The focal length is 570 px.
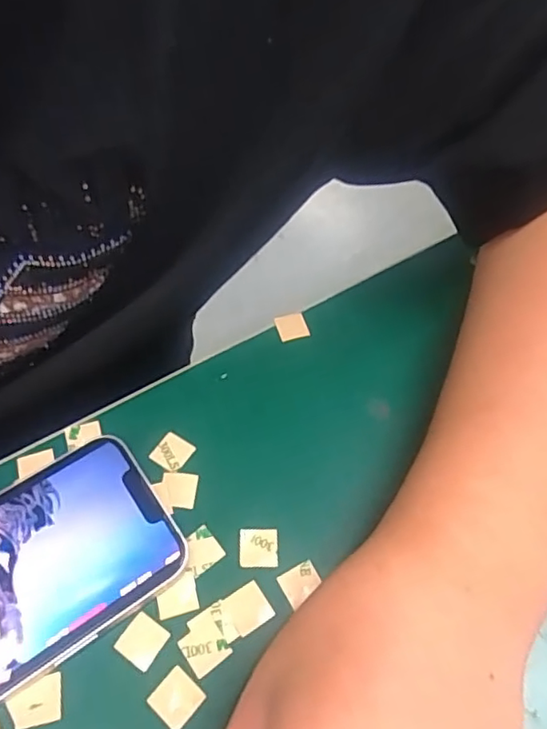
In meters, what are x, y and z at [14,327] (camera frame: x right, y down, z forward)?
(-0.104, -0.015, 0.231)

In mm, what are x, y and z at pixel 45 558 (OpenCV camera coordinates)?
(-88, 75, 221)

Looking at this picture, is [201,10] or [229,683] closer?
[201,10]

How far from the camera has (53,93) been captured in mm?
169

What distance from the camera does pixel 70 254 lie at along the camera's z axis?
0.208m

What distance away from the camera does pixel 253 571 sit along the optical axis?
22.9 cm

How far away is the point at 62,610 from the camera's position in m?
0.211

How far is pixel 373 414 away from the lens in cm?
27.1

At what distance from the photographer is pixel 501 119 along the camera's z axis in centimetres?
22.1

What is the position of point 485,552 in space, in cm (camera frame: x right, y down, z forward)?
(6.5, 5.8, 17.5)

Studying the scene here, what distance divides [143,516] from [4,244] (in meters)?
0.115

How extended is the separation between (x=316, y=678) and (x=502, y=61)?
0.698 ft

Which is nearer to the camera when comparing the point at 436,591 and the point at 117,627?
the point at 436,591

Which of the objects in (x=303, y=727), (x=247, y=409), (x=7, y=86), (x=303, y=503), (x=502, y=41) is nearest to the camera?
(x=303, y=727)

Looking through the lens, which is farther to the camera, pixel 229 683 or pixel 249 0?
pixel 229 683

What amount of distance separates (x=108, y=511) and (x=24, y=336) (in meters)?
0.080

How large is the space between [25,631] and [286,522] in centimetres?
10.5

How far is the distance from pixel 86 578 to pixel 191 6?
0.648 feet

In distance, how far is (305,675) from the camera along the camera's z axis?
153 millimetres

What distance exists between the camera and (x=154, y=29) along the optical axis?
16.9 centimetres

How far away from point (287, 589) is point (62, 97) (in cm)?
18.9

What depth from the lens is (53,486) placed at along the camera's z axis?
0.237 meters

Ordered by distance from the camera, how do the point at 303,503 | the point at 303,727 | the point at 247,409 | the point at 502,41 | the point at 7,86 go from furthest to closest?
the point at 247,409, the point at 303,503, the point at 502,41, the point at 7,86, the point at 303,727
